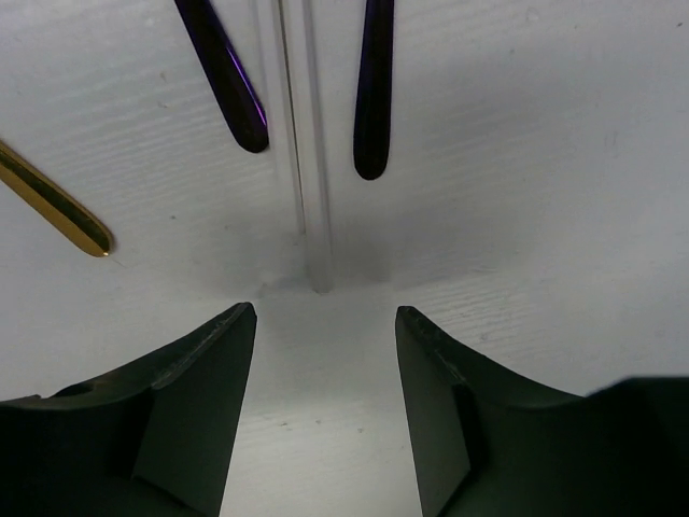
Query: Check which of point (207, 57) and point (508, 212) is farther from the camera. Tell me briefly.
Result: Of the pair point (207, 57) and point (508, 212), the one farther out is point (508, 212).
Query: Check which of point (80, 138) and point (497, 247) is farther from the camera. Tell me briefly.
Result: Of the pair point (80, 138) and point (497, 247), the one farther out is point (497, 247).
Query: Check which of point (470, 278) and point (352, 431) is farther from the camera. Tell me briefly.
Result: Of the pair point (470, 278) and point (352, 431), the one farther out is point (352, 431).
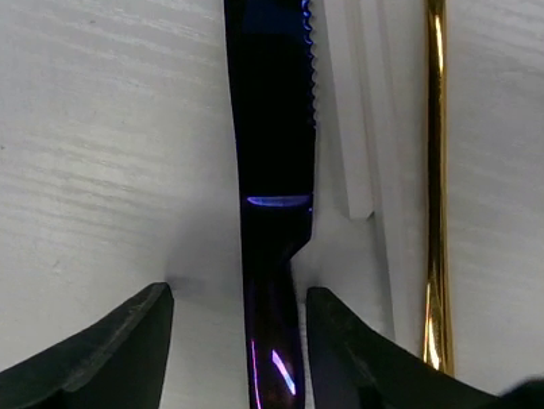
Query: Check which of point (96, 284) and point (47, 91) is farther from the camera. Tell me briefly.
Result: Of the pair point (96, 284) and point (47, 91), the one farther out is point (96, 284).
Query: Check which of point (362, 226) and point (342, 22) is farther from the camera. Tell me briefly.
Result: Of the pair point (362, 226) and point (342, 22), the one farther out is point (362, 226).
